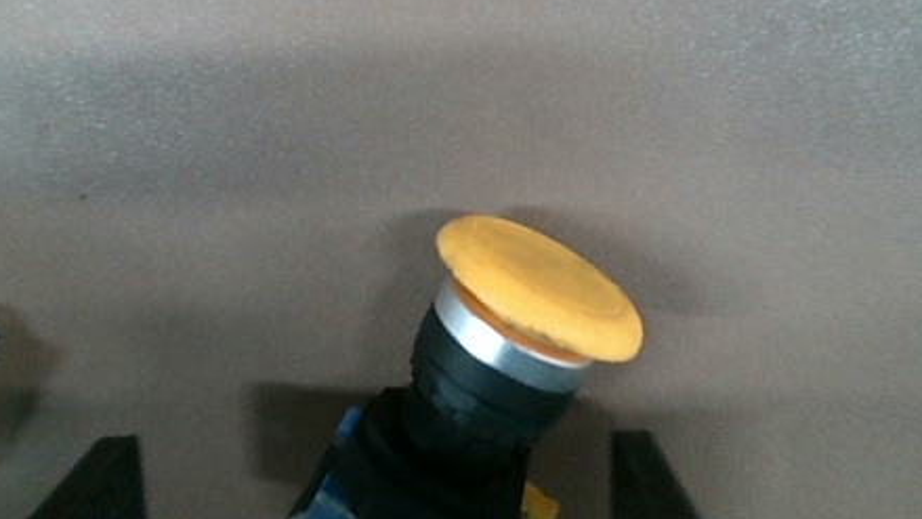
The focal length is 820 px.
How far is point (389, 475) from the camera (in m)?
0.138
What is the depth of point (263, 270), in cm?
16.6
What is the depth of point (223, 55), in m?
0.163
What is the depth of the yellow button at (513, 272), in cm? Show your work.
True size ≈ 3.7 cm
Edges: (444, 229), (638, 351)
Apparent size = √((638 − 444)² + (351 − 229)²) = 229 px
Depth = focal length × true size / apparent size = 820 × 3.7 / 229 = 13.2 cm
